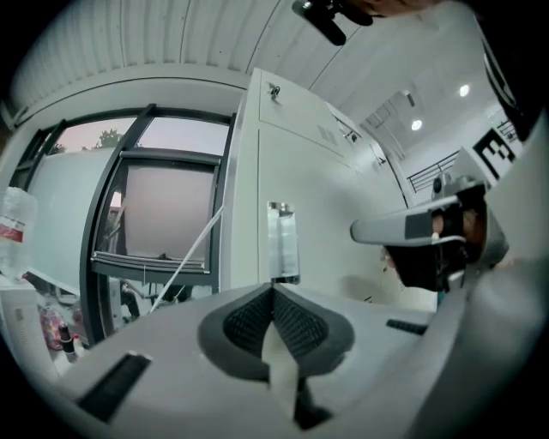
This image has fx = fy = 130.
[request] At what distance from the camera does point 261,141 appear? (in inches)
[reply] 7.8in.
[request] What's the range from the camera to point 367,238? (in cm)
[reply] 10.8cm.
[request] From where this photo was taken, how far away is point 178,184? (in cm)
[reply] 81.4cm.
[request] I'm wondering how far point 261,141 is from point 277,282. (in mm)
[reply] 215mm.
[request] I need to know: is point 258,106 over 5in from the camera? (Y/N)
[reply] Y.
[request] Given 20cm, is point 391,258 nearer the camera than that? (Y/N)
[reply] Y.
